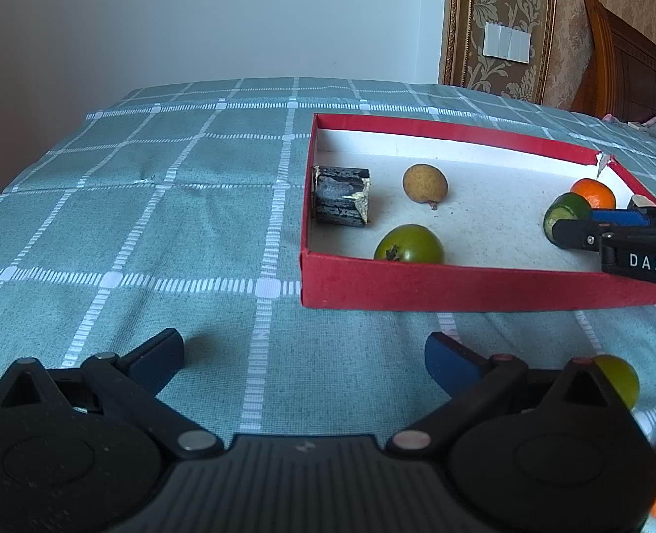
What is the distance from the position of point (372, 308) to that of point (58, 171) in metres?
0.325

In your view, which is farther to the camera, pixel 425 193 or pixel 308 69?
pixel 308 69

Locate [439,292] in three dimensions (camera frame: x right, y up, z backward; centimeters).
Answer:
(5.1, -1.2, -16.4)

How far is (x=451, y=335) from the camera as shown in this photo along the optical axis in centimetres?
16.7

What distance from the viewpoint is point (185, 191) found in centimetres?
25.0

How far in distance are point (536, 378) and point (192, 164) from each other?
11.25 inches

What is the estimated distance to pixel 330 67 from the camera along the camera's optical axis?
74.7 centimetres

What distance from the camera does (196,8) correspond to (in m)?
0.576

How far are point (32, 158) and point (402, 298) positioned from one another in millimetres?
909

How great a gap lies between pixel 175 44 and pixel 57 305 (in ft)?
2.239

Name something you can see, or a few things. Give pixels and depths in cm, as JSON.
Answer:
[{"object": "teal checked cloth", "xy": [129, 210], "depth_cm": 23.1}]

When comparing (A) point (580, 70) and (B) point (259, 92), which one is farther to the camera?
(A) point (580, 70)

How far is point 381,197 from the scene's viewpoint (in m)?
0.251

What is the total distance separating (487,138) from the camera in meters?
0.299

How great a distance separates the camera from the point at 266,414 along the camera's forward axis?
133mm

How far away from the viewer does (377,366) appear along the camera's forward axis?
0.500 feet

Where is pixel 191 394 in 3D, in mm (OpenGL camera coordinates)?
(-55, -53, -136)

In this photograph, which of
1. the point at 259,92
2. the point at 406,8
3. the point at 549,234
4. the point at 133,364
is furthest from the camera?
the point at 406,8
